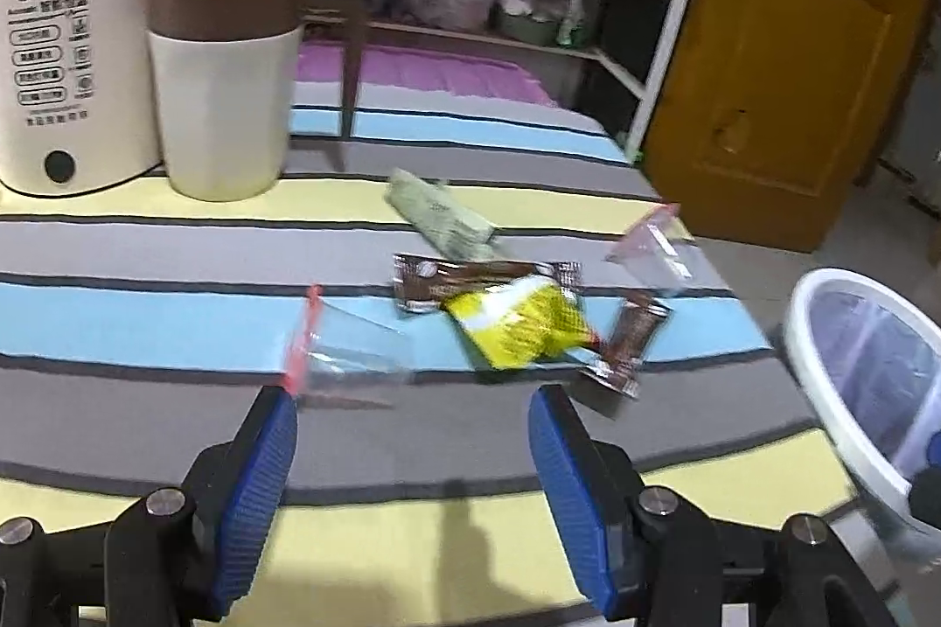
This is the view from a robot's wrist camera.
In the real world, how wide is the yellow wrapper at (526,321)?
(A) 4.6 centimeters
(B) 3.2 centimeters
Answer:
(A)
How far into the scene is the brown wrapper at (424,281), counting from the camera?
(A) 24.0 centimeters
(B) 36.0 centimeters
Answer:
(A)
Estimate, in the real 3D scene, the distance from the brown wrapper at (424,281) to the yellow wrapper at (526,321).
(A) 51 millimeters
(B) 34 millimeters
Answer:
(A)
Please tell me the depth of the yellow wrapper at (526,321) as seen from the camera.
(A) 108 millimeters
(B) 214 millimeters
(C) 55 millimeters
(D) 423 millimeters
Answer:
(B)
